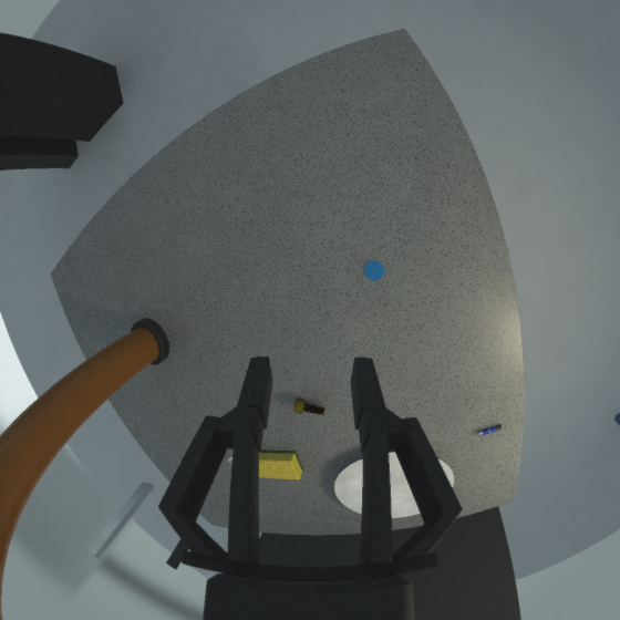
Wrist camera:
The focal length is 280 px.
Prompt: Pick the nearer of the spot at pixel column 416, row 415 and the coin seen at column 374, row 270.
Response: the coin seen at column 374, row 270

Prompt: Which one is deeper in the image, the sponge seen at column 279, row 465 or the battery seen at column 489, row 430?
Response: the sponge

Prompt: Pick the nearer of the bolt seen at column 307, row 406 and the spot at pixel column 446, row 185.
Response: the spot at pixel column 446, row 185

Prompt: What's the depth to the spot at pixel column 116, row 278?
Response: about 17.4 inches

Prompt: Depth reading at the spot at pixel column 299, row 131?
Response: about 11.9 inches

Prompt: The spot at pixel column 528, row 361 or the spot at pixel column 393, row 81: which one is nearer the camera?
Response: the spot at pixel column 393, row 81

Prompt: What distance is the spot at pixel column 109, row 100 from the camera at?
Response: about 33.4 inches

